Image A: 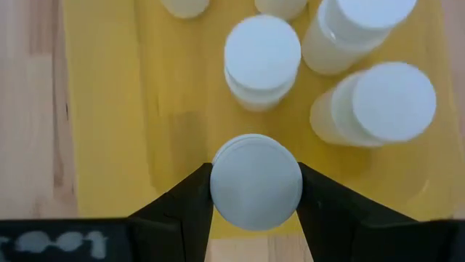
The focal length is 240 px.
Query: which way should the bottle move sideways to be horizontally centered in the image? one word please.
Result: left
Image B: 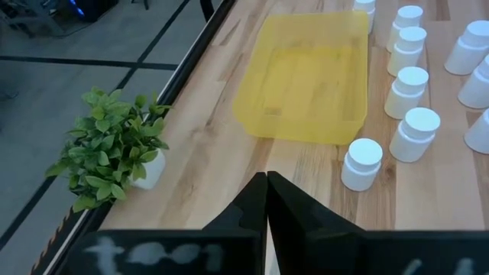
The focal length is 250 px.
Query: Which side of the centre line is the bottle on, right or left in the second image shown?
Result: right
